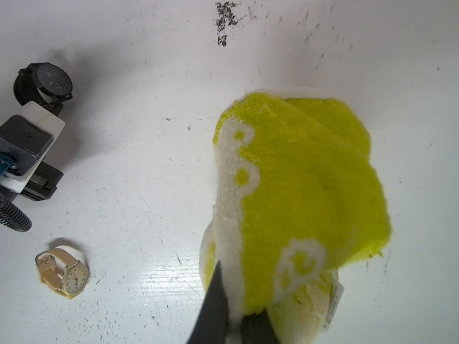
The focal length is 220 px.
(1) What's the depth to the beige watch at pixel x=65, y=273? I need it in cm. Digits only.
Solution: 27.4
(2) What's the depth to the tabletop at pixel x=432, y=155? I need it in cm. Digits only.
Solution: 22.1
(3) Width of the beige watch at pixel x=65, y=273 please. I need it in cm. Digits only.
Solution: 5.1
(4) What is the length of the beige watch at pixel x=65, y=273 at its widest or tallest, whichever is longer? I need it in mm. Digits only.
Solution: 78
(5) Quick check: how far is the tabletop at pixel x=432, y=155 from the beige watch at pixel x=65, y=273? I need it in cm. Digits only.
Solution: 43.2
